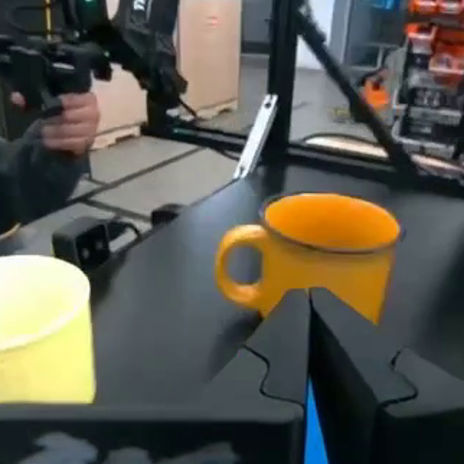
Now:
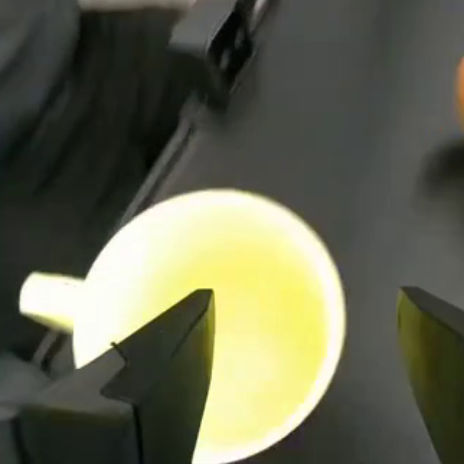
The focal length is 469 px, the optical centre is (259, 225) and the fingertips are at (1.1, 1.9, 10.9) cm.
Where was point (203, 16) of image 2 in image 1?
[77, 224]
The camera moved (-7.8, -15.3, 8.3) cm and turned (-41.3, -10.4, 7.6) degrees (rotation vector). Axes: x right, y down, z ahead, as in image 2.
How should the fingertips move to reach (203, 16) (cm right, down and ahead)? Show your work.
Same point in image 1: (77, 224)
Lens distortion: small
Corrected for the turn = (77, 224) rotated by (41.3, 10.4, -7.6) degrees = (110, -145)
Disparity in y = -145 - 16 = -161 px
Pixels from centre = -145 - 225 = -370 px
Depth = (focal length * move down - pixels from centre * move ahead) / disparity = (469 * (-15.3) - (-370) * 8.3) / (-161) = (-7175.7 - (-3071)) / (-161) = -4104.7 / (-161) = 25.5 cm
Right of the camera = (x - centre x) * depth / focal length = (203 - 259) * 25.5 / 469 = -3.0 cm
Down from the camera = (y - centre y) * depth / focal length = (16 - 225) * 25.5 / 469 = -11.4 cm
From the fingertips = (right, down, depth) - fingertips = (-3.0, -11.4, 25.5) - (1.1, 1.9, 10.9) = (-4.1, -13.3, 14.6) cm
Would closing now pinch that exact spot? no
